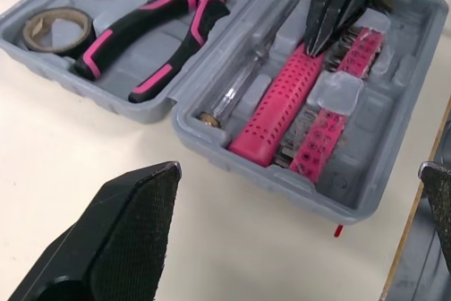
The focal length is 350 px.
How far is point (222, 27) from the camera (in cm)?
23.3
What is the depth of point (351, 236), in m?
0.193
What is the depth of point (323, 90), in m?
0.221
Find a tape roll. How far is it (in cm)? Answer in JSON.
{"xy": [38, 26], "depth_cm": 22.4}
